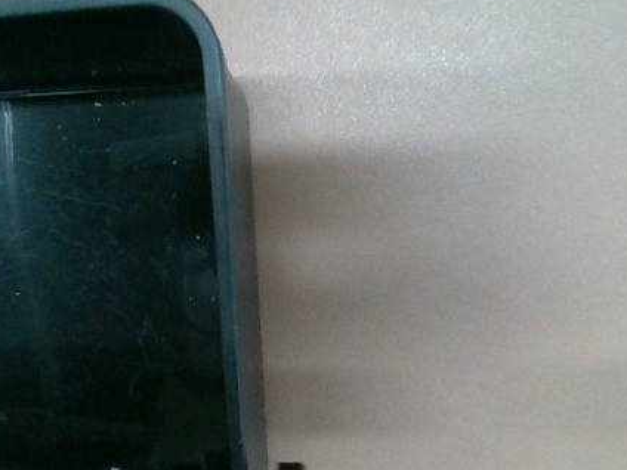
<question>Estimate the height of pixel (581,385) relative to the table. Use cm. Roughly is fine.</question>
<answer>Around 0 centimetres</answer>
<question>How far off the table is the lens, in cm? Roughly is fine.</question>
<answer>Around 22 centimetres</answer>
